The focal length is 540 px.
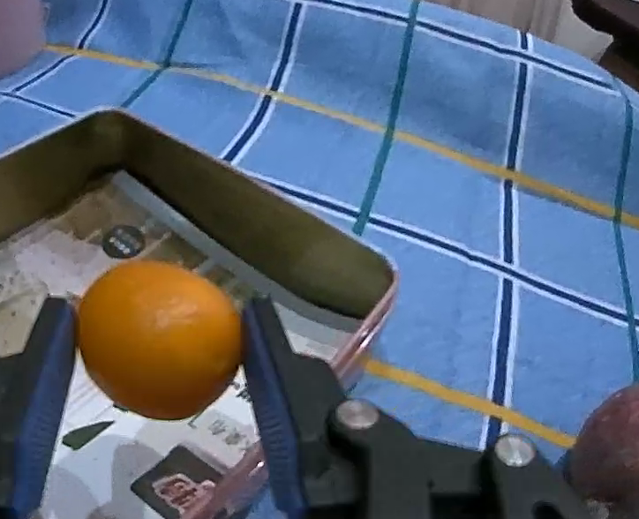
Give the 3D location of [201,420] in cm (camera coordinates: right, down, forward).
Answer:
(-3.7, 5.4, 17.3)

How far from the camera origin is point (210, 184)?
0.210 m

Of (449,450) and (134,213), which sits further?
(134,213)

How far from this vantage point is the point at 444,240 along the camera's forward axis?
26.3 cm

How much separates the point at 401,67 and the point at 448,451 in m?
0.279

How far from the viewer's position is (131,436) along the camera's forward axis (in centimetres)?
16.3

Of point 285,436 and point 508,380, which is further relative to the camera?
point 508,380

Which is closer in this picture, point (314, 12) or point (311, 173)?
point (311, 173)

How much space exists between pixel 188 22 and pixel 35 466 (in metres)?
0.335

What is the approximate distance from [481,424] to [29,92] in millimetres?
314

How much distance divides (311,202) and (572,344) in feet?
0.480

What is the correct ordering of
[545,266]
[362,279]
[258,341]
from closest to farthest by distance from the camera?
[258,341] < [362,279] < [545,266]

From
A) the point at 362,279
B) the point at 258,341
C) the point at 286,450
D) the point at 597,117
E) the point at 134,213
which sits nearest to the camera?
the point at 286,450

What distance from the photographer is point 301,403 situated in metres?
0.091

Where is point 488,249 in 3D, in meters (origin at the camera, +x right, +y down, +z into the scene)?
(0.086, -0.003, 0.265)

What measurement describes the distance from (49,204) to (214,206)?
0.077 metres

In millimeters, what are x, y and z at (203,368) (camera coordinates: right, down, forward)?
(-23, 23, 109)

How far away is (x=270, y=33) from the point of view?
33.4 cm

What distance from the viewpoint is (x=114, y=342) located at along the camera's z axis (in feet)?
0.348

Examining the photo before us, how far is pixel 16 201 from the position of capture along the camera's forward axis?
0.199m

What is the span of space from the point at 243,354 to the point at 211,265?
112 mm

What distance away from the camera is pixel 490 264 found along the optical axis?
0.842 feet

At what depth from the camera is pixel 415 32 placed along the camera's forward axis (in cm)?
32.2
